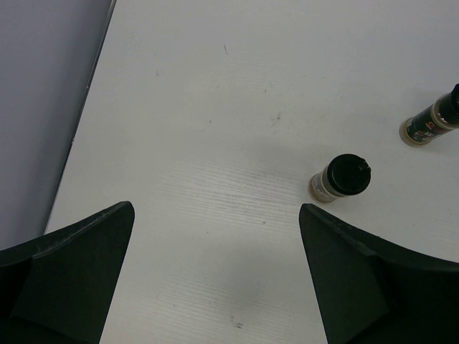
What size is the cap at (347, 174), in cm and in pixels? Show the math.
True size ≈ 4.0 cm
Endpoints: (327, 174), (370, 174)
Size in the image = 370 - 327 = 43 px
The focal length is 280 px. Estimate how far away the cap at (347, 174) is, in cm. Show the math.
Depth = focal length · true size / size in the image = 280 · 4.0 / 43 = 26.0 cm
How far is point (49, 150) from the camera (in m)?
0.425
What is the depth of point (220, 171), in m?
0.382
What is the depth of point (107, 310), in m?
0.117
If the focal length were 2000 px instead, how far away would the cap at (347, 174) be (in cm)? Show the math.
Depth = focal length · true size / size in the image = 2000 · 4.0 / 43 = 186.0 cm
